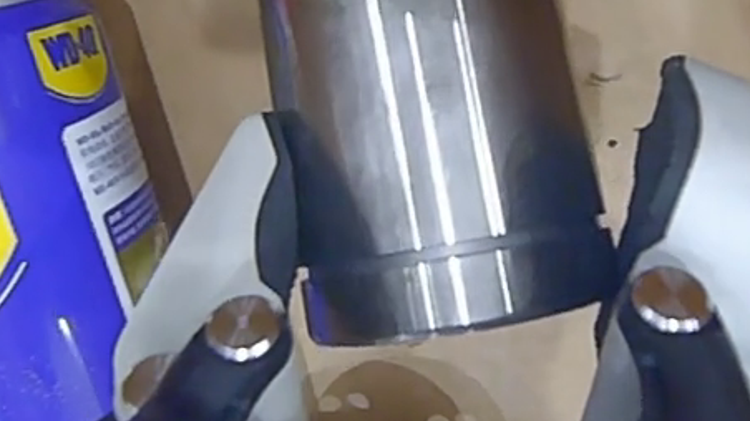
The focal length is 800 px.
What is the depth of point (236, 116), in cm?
19.6
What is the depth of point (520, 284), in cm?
10.4
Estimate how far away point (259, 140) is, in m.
0.113
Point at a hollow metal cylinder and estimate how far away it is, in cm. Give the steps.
Pixel: (413, 30)
Endpoints: (281, 115), (570, 69)
Apparent size = sqrt((570 - 281)^2 + (115 - 69)^2) = 293 px
Real size: about 4.2 cm
Depth = focal length * real size / apparent size = 800 * 4.2 / 293 = 11.5 cm
